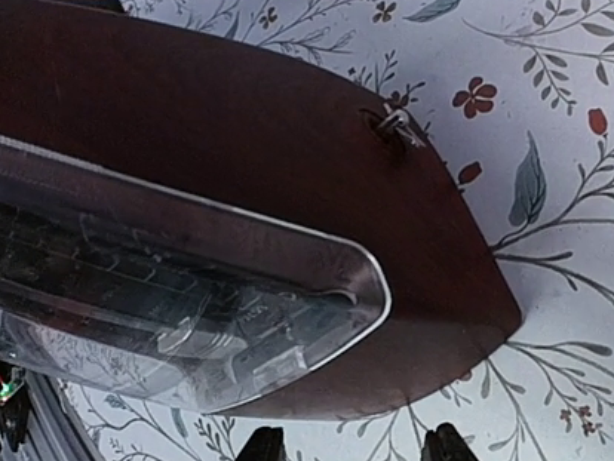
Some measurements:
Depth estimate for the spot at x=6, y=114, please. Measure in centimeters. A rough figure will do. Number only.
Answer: 7
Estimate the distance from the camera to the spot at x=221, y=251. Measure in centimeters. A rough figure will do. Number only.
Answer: 9
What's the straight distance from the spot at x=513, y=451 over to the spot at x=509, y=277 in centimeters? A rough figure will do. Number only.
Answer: 6
